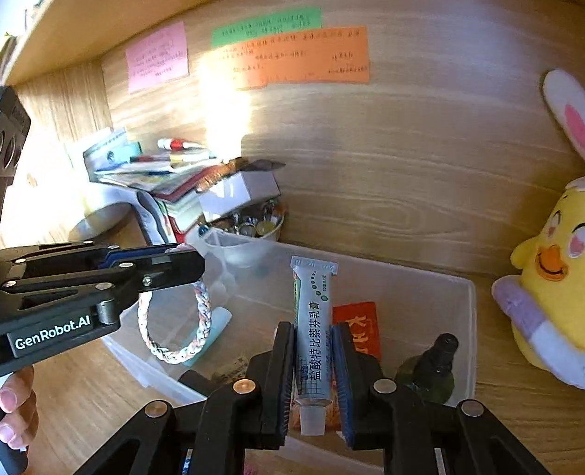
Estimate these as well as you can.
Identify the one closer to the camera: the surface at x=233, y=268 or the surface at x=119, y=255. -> surface at x=119, y=255
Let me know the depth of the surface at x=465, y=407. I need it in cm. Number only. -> 5.6
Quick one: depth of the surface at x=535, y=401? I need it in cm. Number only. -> 15.1
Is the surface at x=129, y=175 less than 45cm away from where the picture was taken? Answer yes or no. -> Yes.
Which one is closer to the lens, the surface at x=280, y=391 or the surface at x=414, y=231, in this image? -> surface at x=280, y=391
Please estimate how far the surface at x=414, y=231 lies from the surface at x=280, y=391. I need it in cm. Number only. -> 29.0
